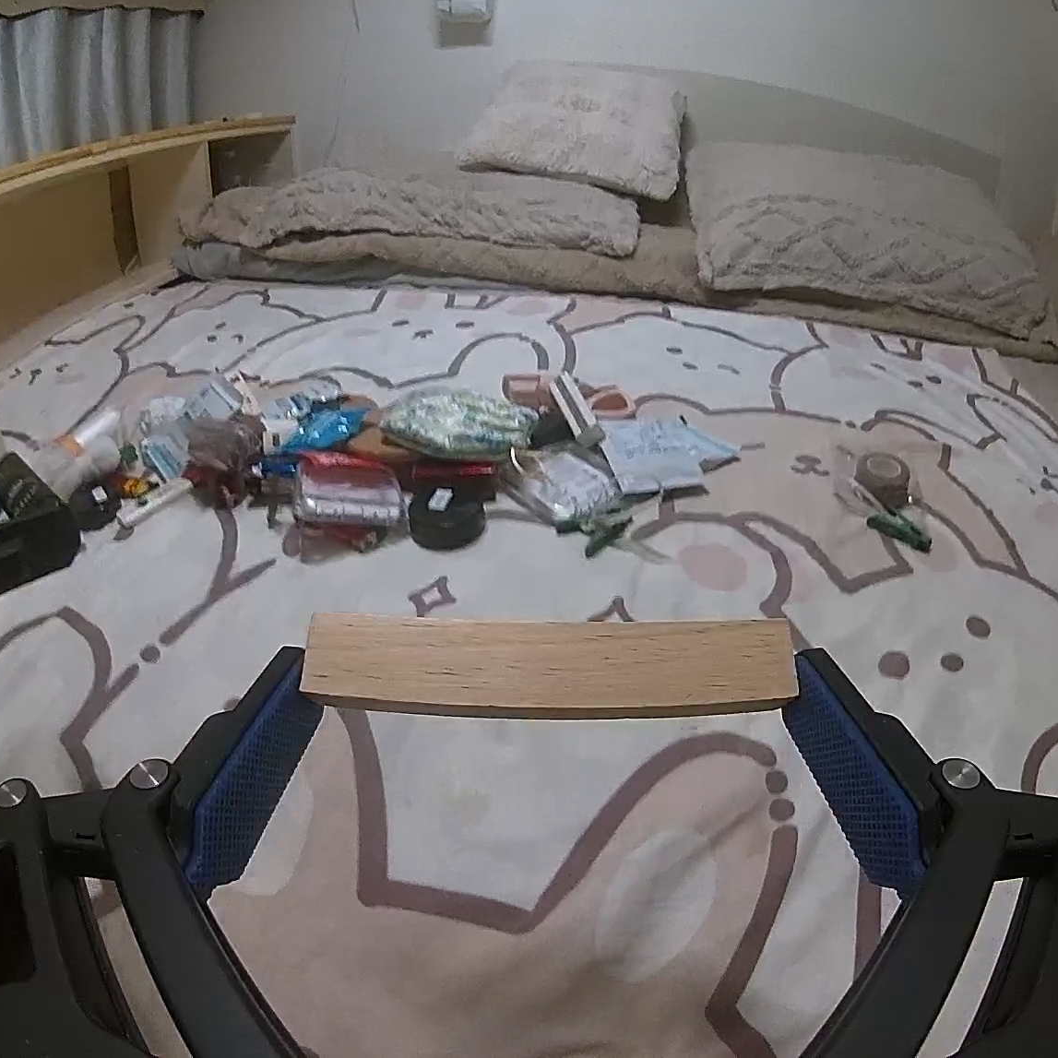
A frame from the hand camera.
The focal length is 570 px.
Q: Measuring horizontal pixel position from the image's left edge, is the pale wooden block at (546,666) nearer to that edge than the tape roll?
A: yes
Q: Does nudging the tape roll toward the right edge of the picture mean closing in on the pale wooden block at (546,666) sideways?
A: no
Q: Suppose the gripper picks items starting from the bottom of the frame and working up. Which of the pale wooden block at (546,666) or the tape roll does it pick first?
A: the pale wooden block
